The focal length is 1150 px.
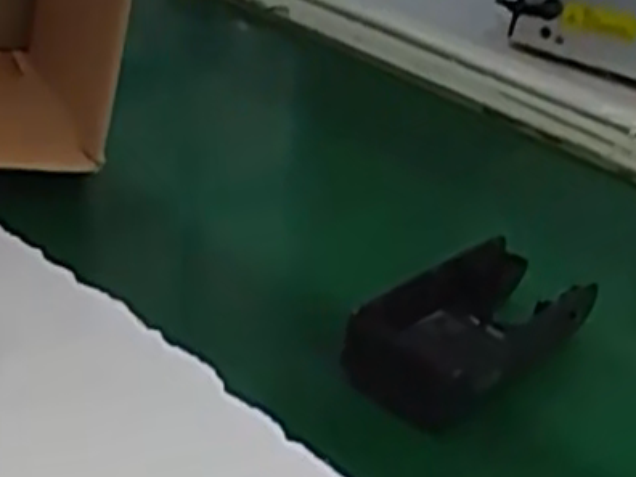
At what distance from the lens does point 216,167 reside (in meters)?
1.065

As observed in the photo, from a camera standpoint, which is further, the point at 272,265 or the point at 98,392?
the point at 272,265

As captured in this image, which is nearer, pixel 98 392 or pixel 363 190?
pixel 98 392

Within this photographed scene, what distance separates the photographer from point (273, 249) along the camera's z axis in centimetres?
116.8

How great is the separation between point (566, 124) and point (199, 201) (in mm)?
536

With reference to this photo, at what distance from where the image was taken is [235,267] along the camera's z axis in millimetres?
1148

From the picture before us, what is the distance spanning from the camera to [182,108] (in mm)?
997

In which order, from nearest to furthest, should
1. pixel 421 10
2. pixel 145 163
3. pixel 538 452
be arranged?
1. pixel 538 452
2. pixel 421 10
3. pixel 145 163

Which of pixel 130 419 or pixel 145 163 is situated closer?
pixel 130 419

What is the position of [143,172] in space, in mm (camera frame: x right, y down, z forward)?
(-163, -62, 1069)

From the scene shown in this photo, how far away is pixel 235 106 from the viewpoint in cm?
99.0

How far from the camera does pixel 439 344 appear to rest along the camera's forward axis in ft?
1.427

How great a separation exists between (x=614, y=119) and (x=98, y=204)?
24.46 inches

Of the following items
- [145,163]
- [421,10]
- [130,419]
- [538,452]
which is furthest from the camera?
[145,163]

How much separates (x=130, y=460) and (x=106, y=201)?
2.633 ft

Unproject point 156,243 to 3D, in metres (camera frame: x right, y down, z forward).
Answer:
(-0.161, 0.005, 1.140)

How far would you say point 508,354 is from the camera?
401 mm

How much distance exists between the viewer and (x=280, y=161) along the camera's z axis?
106.8 centimetres

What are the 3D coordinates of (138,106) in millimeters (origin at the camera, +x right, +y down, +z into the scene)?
(-156, -115, 991)

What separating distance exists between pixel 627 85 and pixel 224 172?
0.485 m

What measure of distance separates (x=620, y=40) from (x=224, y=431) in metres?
0.418

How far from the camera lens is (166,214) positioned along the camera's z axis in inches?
43.66
